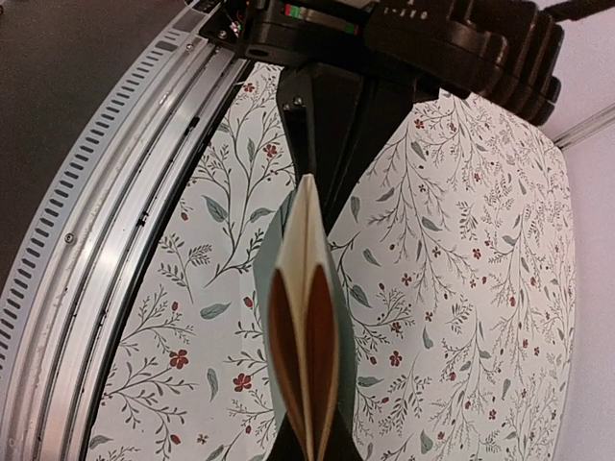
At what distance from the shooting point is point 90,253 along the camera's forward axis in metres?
0.263

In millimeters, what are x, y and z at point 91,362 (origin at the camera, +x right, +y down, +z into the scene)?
(-198, 123, 237)

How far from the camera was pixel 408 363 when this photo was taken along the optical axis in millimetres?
340

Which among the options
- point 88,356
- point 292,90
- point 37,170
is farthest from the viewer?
point 37,170

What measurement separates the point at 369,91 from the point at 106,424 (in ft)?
1.088

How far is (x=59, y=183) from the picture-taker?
0.266 metres

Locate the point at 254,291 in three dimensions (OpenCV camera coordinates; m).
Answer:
(-0.052, 0.061, 0.309)

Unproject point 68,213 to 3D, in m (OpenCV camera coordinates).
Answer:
(-0.236, -0.014, 0.263)

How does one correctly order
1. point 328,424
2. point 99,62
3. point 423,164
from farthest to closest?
point 423,164
point 99,62
point 328,424

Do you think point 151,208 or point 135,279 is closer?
point 135,279

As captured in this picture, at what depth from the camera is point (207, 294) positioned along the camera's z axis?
29.3cm

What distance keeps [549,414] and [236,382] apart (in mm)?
532

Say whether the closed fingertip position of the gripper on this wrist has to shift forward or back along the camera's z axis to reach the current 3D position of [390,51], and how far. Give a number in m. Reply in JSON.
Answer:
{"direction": "back", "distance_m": 0.018}

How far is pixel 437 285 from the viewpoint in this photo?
1.255ft

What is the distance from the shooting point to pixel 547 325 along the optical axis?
444mm

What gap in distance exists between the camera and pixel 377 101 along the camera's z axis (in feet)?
0.405

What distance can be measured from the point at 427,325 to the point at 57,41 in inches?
23.85

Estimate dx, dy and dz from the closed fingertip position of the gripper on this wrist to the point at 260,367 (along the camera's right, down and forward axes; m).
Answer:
(-0.046, 0.080, 0.196)

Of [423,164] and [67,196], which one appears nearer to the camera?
[67,196]

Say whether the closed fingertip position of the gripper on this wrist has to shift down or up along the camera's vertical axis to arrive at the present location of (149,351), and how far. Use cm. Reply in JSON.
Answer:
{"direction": "down", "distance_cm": 5.9}

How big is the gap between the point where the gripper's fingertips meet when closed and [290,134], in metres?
0.123

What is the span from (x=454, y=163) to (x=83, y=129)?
49.6 cm

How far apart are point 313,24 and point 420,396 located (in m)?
0.377

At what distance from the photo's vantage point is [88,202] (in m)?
0.274

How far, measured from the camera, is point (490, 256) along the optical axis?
431 millimetres

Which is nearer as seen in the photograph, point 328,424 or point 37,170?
point 328,424

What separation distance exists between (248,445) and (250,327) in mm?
118
